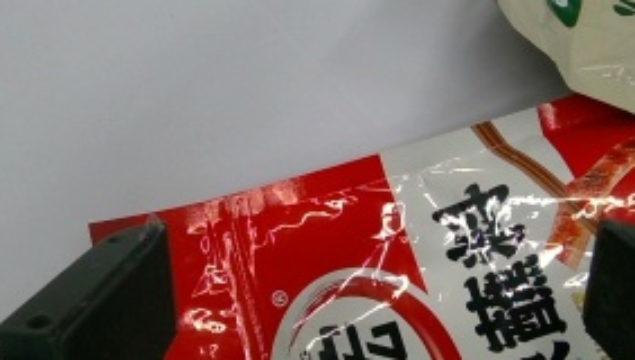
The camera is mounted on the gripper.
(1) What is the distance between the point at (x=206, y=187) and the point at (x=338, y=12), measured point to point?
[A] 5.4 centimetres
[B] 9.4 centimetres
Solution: B
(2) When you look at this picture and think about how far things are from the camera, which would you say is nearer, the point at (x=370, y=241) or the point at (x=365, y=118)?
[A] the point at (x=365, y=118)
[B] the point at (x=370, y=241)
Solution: B
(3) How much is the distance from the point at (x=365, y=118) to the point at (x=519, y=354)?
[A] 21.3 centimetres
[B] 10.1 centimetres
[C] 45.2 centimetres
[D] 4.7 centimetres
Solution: B
